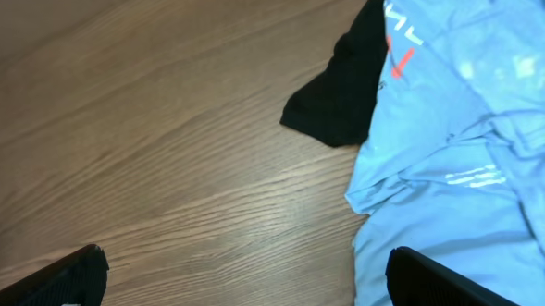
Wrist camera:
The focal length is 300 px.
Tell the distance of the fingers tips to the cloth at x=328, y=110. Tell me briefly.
The cloth at x=328, y=110 lies roughly 31 cm from the fingertips.

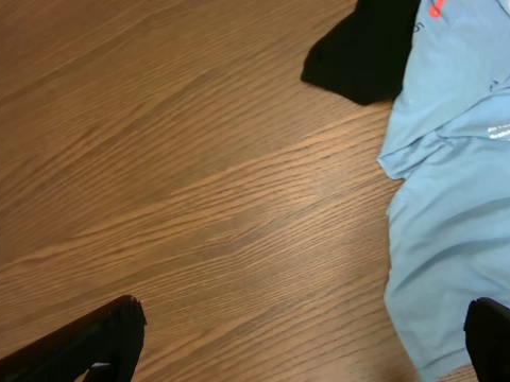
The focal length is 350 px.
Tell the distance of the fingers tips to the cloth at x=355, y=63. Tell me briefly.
The cloth at x=355, y=63 lies roughly 32 cm from the fingertips.

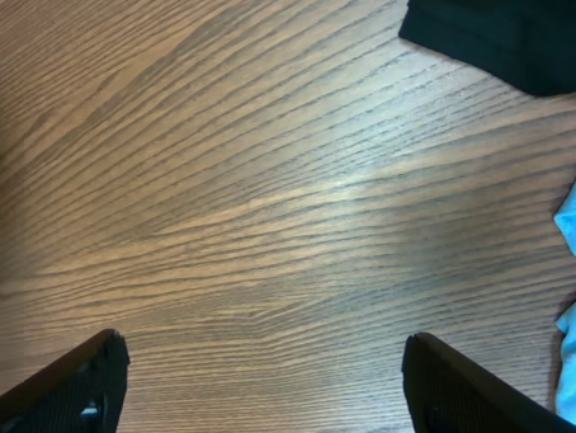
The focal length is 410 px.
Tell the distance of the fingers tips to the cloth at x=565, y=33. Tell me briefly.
The cloth at x=565, y=33 lies roughly 19 cm from the fingertips.

